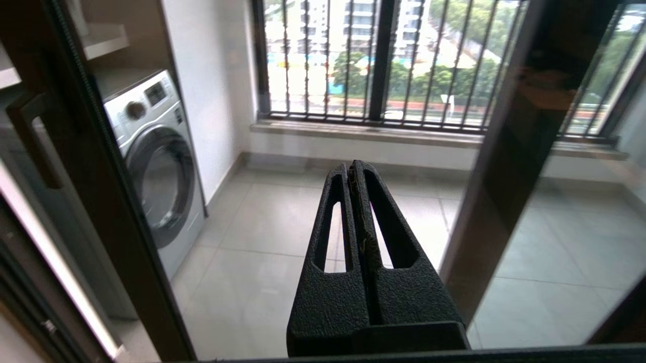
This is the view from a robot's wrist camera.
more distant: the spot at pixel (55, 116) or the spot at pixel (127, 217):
the spot at pixel (127, 217)
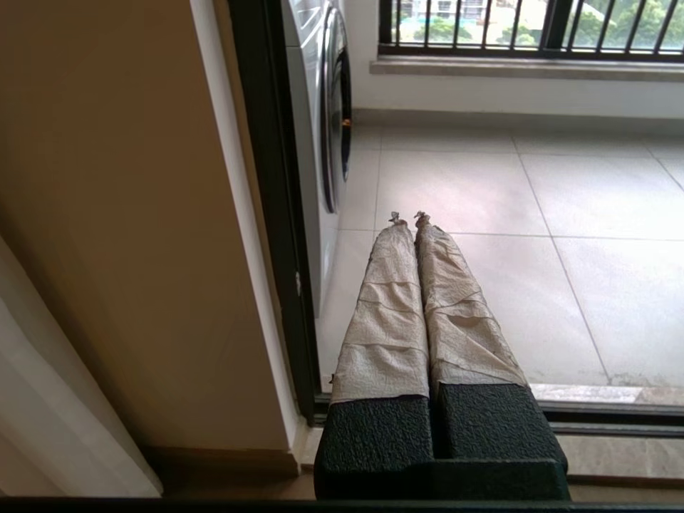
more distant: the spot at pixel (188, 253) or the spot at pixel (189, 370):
the spot at pixel (189, 370)
